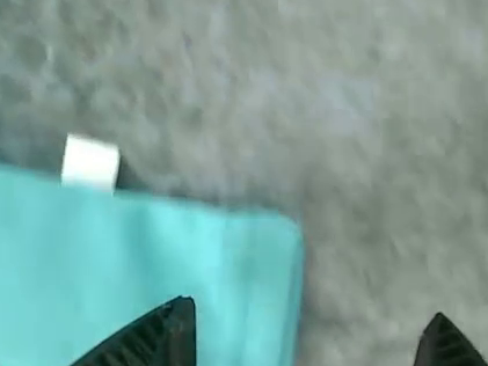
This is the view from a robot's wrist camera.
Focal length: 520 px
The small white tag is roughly 0.015 m across.
